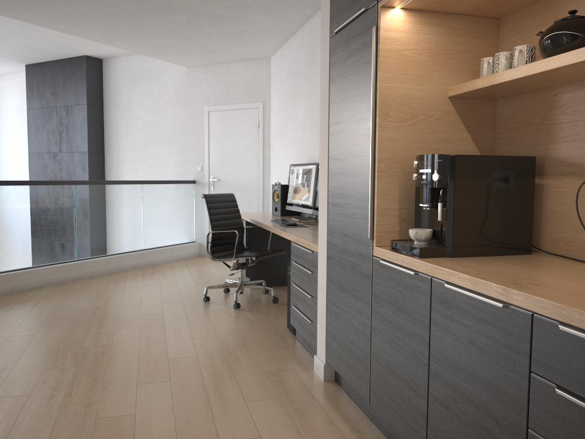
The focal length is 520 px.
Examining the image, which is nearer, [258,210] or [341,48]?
[341,48]

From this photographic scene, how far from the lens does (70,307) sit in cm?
456

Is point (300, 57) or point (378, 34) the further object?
point (300, 57)

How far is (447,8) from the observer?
2.21 meters

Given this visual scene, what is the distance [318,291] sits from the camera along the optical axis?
9.95 feet

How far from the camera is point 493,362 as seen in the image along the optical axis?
1.50m

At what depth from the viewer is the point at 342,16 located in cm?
262

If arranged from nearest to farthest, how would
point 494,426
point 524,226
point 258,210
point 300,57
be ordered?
1. point 494,426
2. point 524,226
3. point 300,57
4. point 258,210

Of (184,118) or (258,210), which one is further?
(184,118)

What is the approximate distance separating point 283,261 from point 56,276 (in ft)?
7.87

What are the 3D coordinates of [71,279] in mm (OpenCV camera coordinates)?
(-2404, 647, 5630)

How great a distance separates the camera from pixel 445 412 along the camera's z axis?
175cm

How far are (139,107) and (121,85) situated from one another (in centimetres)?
52

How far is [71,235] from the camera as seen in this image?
225 inches

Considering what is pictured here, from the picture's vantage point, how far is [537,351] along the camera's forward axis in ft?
4.35

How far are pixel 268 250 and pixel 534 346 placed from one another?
3.56 m

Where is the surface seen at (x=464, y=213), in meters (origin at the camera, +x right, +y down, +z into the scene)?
(0.65, -0.02, 1.97)

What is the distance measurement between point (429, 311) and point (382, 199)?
0.60m

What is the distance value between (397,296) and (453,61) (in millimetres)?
1080

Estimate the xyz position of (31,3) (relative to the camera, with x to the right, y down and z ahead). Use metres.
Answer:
(-2.35, -1.95, 4.69)

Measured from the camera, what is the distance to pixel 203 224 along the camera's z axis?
7460 mm

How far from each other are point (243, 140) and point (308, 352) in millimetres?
4159

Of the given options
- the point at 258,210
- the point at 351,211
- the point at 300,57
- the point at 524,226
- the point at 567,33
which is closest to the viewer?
the point at 567,33
